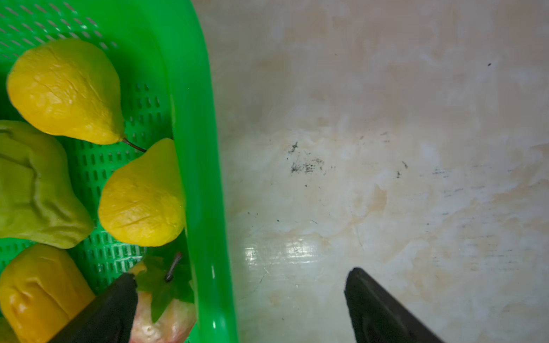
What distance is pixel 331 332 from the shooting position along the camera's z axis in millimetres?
220

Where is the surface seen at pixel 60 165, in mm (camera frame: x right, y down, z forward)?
(-140, -3, 137)

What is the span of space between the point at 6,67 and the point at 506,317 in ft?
1.405

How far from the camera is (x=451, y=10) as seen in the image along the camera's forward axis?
7.31 inches

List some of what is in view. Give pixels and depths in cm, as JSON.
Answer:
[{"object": "strawberry", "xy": [161, 320], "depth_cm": 13.9}]

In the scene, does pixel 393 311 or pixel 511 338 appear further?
pixel 511 338

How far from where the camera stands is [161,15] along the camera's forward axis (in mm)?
78

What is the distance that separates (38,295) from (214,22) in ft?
0.682

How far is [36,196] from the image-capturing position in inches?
4.87

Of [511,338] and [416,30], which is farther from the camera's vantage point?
[511,338]

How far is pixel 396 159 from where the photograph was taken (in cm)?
20.1

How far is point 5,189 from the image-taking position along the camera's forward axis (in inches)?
4.34

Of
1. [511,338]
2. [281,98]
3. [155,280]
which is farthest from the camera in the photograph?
[511,338]

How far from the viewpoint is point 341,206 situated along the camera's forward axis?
0.660 feet

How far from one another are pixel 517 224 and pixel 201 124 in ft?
0.872

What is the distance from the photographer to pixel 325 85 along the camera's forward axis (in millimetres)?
182

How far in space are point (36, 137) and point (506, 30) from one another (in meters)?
0.334

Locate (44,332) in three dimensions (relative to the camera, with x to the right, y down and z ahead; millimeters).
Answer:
(-144, 95, 138)
